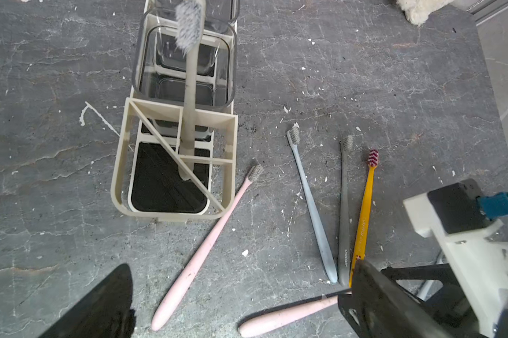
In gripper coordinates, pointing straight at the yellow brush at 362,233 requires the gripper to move down.
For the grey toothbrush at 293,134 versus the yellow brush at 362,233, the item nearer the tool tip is the grey toothbrush.
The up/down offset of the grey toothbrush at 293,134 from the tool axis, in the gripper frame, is 0.051 m down.
